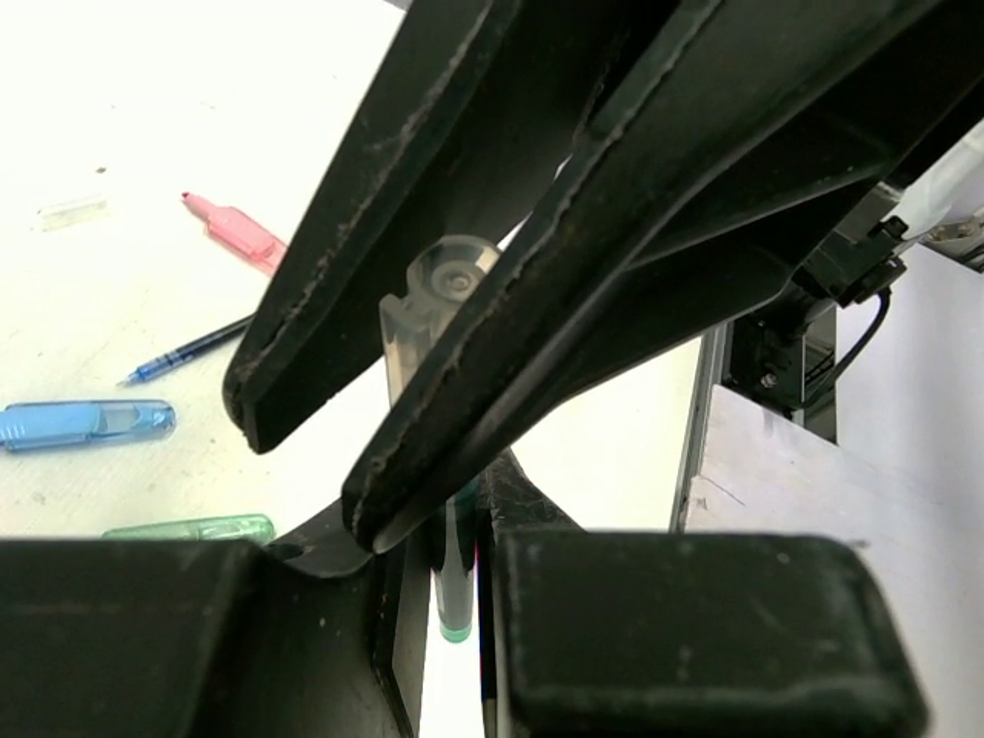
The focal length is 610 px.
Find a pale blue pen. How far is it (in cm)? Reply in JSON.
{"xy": [33, 426], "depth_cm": 32.3}
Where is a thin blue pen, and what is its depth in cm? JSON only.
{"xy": [200, 346], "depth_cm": 38.5}
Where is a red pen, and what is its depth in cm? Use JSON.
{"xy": [231, 226], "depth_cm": 43.4}
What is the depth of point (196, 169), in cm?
46.6
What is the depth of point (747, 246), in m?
0.099
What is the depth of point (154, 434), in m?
0.351
